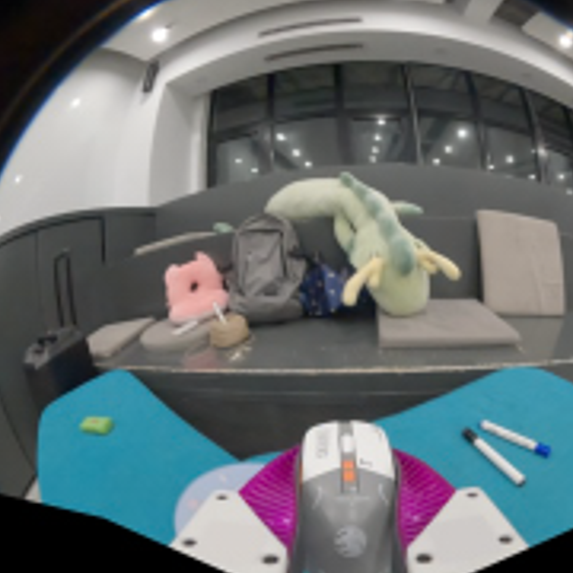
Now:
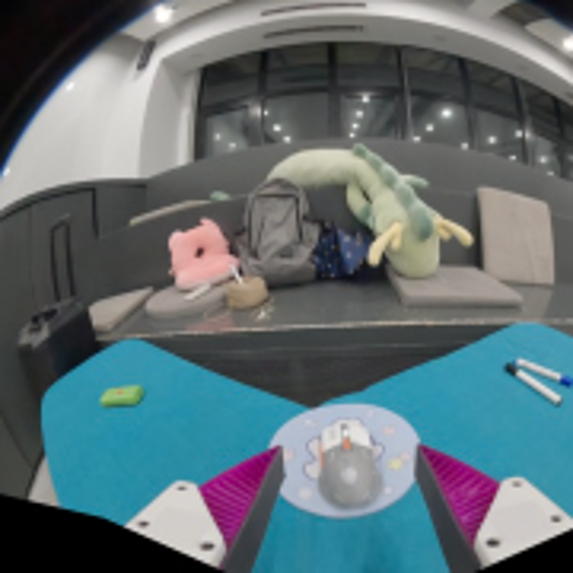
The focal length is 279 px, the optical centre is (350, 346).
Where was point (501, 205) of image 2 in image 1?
[503, 229]
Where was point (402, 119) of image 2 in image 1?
[412, 141]
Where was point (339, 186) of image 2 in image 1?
[327, 218]
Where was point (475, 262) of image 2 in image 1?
[476, 294]
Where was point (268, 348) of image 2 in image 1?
[236, 390]
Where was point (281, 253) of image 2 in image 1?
[265, 290]
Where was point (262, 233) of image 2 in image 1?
[247, 270]
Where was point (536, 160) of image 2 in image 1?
[553, 178]
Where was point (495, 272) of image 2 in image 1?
[495, 304]
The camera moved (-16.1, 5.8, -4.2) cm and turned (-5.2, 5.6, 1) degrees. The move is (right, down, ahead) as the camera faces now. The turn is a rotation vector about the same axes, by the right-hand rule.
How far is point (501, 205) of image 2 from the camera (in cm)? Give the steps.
Match in image 1: (503, 229)
Lens distortion: too large to triangulate
Depth ≈ 106.9 cm
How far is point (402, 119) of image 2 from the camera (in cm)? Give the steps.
Match in image 1: (412, 141)
Lens distortion: too large to triangulate
Depth ≈ 203.3 cm
